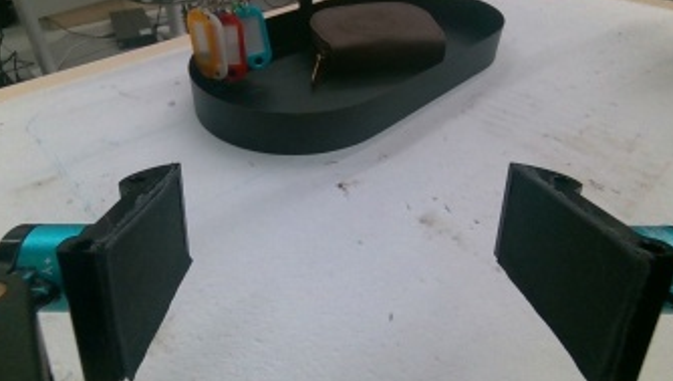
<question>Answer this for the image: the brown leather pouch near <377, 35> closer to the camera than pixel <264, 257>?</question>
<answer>no</answer>
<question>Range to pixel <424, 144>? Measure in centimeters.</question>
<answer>29 cm</answer>
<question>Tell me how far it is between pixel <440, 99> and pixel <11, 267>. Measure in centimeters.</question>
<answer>30 cm</answer>
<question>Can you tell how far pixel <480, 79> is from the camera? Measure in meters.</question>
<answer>0.36 m</answer>
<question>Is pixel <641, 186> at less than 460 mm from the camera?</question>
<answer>yes</answer>
